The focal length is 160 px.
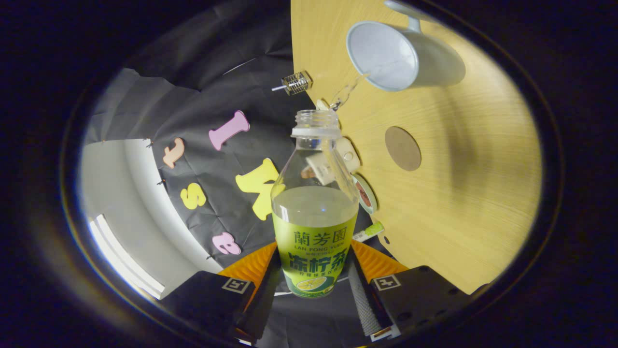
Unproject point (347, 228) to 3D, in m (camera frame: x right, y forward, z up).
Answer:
(0.021, 0.090, -0.037)

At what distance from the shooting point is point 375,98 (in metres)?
0.277

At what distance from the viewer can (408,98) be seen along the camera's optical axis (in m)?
0.186

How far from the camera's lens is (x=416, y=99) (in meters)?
0.168

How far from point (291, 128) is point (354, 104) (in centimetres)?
47.0

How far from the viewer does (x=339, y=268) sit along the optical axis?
104mm

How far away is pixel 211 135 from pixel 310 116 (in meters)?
0.991

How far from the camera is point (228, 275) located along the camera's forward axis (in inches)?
2.70

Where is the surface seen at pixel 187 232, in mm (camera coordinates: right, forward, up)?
(-1231, 1036, -617)

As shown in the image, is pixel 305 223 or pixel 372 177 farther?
pixel 372 177

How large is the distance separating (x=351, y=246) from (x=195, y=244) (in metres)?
1.723

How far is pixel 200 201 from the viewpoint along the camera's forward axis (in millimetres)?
886

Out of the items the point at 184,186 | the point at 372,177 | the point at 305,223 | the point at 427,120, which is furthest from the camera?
the point at 184,186

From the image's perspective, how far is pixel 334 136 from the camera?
3.56 inches

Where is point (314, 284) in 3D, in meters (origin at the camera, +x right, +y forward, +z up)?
(0.001, 0.099, -0.103)

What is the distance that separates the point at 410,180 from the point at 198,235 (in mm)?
1463

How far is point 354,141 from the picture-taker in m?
0.523

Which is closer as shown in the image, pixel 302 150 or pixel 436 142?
pixel 302 150

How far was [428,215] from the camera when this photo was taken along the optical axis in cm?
29.4

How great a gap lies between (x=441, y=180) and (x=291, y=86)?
0.586 m

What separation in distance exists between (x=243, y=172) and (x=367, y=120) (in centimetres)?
74.7

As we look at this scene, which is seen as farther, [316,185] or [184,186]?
[184,186]

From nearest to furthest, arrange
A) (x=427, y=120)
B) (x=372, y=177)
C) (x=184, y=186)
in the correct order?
(x=427, y=120), (x=372, y=177), (x=184, y=186)
